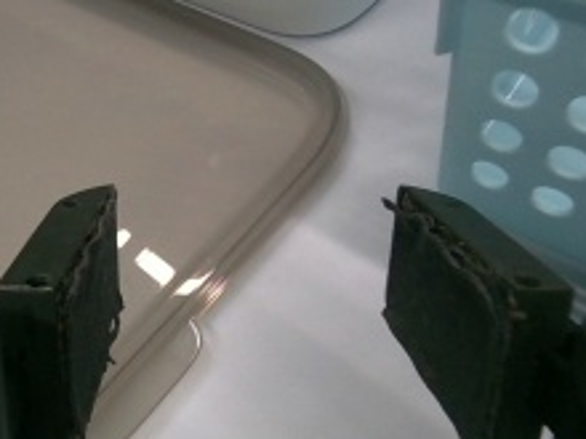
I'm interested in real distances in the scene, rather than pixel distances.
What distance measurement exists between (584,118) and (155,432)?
0.390 feet

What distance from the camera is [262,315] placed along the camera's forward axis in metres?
0.159

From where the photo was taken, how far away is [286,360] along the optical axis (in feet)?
0.499

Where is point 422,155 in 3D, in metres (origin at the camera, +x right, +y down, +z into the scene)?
(0.039, -0.020, 0.185)

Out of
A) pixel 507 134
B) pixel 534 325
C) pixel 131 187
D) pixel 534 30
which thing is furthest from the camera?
pixel 131 187

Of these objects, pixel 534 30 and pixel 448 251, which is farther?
pixel 534 30

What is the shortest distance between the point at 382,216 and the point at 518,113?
5.3 centimetres

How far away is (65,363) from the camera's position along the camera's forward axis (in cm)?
6.9

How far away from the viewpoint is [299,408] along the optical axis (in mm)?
145

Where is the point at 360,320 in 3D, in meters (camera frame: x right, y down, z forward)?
(0.017, 0.026, 0.157)

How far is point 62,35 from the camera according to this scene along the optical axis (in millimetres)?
232

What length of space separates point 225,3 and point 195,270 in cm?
11.2

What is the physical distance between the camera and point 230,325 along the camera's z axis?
0.518 feet

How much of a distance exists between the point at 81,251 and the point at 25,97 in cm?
16.4

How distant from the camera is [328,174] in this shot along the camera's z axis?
184 millimetres

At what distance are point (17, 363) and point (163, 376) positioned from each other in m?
0.086

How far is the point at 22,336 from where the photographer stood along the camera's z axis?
0.067m

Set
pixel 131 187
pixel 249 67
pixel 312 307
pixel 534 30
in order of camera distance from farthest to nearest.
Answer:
pixel 249 67, pixel 131 187, pixel 312 307, pixel 534 30

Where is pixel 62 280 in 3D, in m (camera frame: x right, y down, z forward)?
(-0.029, 0.008, 0.070)

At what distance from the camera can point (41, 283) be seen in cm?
6.9

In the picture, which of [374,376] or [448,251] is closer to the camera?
[448,251]

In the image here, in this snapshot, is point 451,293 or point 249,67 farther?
point 249,67

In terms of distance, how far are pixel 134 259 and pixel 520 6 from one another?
118 millimetres
